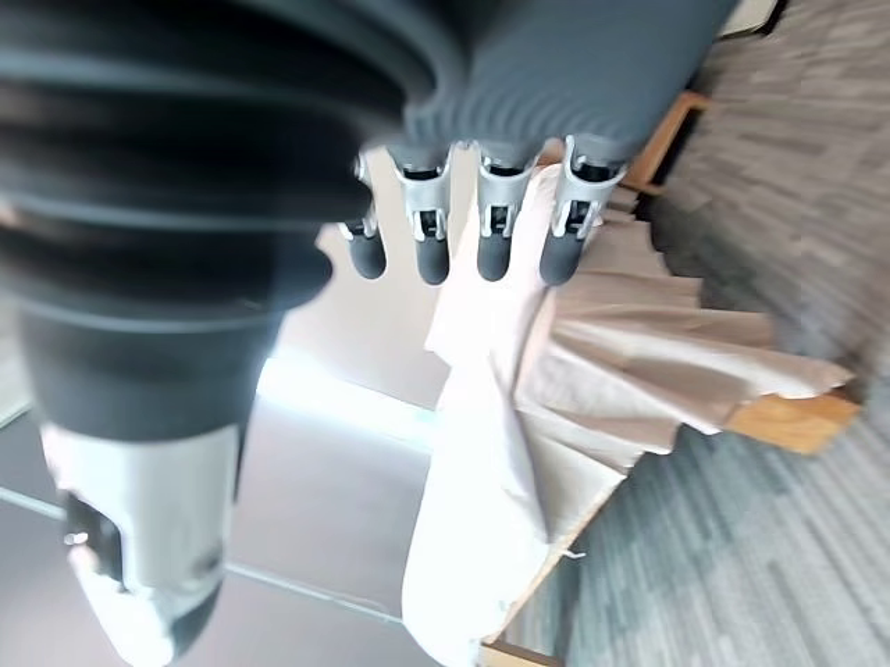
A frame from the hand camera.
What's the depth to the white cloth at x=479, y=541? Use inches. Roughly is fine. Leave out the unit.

40

